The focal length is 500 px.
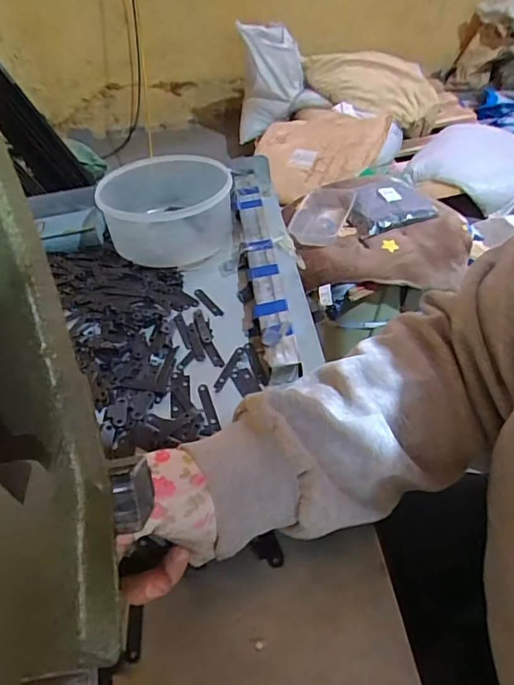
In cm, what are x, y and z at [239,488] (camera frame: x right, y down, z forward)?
(-1.0, 8.5, 29.2)

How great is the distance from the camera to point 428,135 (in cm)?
212.9

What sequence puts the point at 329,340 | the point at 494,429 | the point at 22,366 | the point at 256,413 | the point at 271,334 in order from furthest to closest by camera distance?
the point at 329,340, the point at 271,334, the point at 494,429, the point at 256,413, the point at 22,366

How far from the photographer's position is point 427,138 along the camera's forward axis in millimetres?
2102

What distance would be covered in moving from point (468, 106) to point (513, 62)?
32.8 centimetres

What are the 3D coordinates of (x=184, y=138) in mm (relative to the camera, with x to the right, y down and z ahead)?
(-387, -1085, 2664)

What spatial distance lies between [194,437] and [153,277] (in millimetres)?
216

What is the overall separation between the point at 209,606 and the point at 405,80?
2.349m

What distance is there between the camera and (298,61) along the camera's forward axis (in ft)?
6.996

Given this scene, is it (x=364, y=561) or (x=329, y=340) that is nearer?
(x=364, y=561)

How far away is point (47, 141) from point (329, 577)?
1.721 meters

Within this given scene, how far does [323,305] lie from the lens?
101.5 centimetres

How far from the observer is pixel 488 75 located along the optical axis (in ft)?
8.015

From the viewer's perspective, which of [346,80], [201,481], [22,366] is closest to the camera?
[22,366]

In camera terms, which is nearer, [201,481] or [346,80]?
[201,481]

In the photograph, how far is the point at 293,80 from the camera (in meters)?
2.174

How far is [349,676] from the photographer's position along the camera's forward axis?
28.7cm

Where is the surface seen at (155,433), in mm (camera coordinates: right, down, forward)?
(-84, 75, 411)

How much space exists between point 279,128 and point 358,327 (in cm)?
135.4

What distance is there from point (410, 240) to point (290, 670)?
88.3cm

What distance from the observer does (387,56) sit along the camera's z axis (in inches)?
87.47

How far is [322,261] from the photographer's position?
39.74 inches
